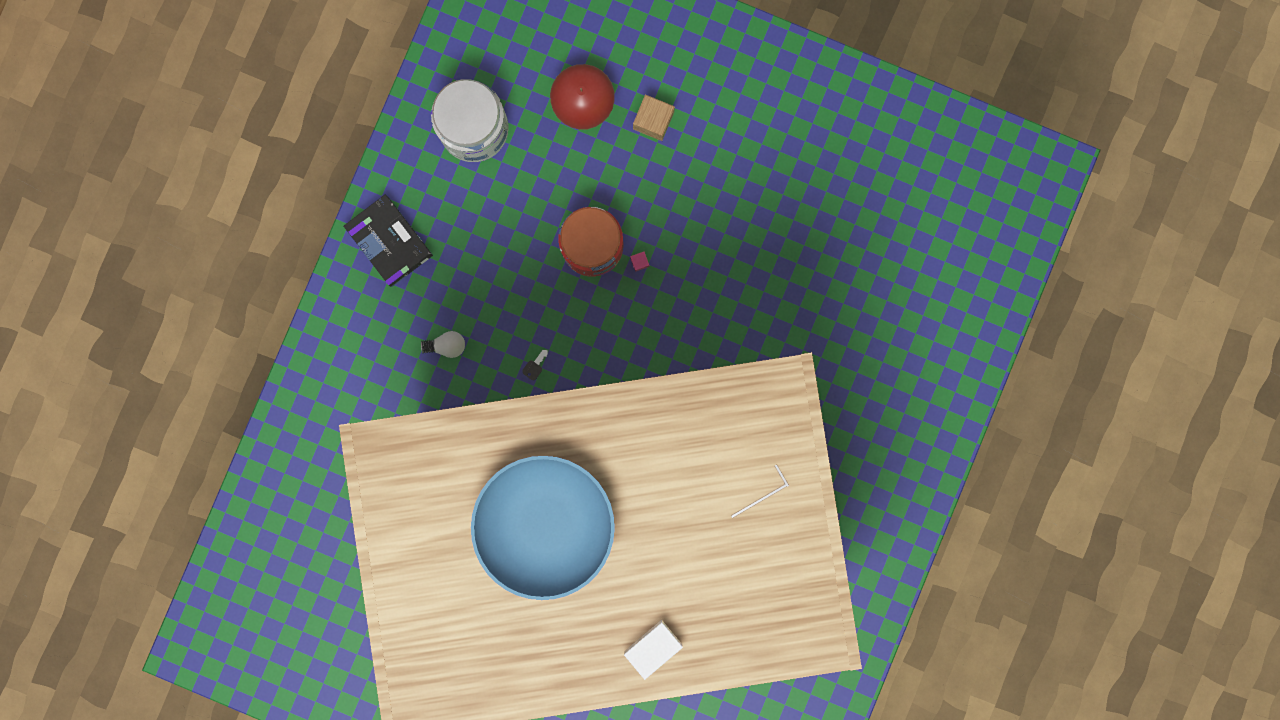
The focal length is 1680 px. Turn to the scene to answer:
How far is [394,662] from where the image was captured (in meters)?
1.516

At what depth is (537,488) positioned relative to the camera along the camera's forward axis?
1519mm

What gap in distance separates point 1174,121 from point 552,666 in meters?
1.872

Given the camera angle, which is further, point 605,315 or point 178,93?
point 178,93

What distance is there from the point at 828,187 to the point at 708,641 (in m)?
0.774

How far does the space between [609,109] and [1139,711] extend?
59.61 inches

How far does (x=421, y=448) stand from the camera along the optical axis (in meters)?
1.526

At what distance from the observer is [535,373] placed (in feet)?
6.865

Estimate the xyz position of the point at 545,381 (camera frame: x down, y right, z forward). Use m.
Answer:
(0.027, -0.118, 2.095)

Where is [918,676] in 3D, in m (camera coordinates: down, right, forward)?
(0.543, 0.477, 2.884)

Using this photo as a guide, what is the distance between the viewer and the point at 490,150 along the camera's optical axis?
6.767 feet

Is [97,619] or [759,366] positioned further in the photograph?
[97,619]

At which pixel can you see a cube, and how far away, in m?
(653, 117), 2.072 m

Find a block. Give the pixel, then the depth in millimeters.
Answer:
(639,261), 2084 millimeters

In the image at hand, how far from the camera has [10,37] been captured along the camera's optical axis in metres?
2.938

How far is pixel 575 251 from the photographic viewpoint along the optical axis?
2.008 meters

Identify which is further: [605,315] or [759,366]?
[605,315]

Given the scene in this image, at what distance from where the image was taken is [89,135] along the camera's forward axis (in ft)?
9.610

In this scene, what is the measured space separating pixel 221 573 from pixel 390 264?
17.18 inches
